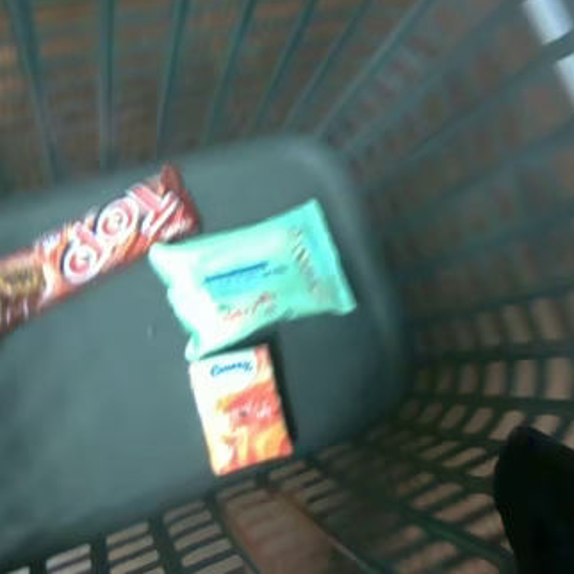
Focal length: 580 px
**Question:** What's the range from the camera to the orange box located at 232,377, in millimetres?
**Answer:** 383 mm

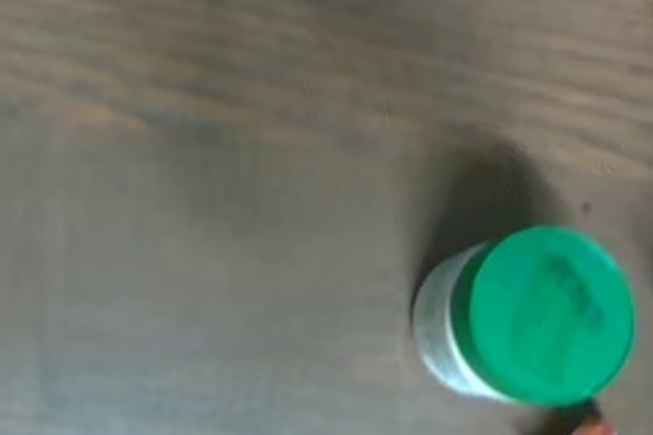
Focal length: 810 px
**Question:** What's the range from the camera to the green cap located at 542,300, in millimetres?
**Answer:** 295 mm

